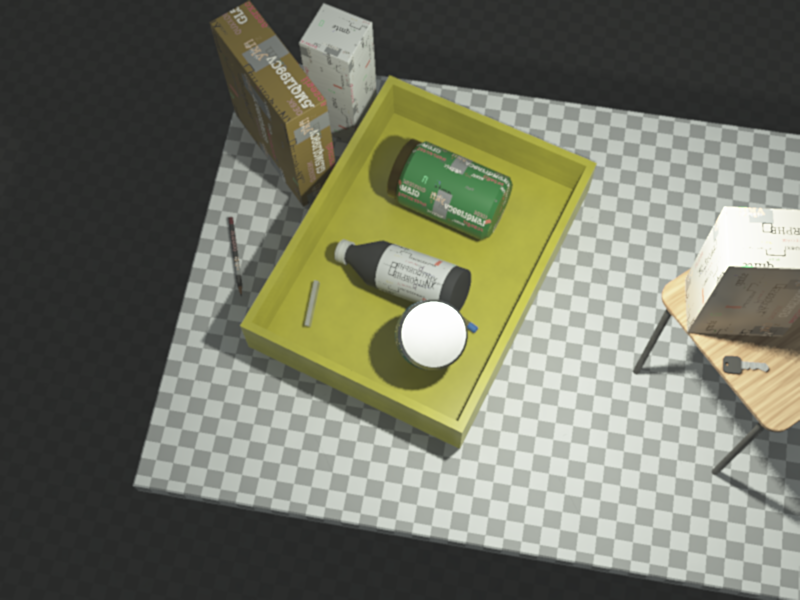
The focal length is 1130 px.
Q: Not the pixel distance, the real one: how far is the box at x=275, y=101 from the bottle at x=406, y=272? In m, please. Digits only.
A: 0.26
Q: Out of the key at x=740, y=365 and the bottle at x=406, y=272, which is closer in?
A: key
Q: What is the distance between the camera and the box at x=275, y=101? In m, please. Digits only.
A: 1.33
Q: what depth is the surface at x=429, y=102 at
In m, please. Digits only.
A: 1.50
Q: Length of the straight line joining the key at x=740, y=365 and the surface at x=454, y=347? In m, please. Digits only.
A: 0.34
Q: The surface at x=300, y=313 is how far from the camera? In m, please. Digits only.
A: 1.46
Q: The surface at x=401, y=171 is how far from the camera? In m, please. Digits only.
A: 1.44
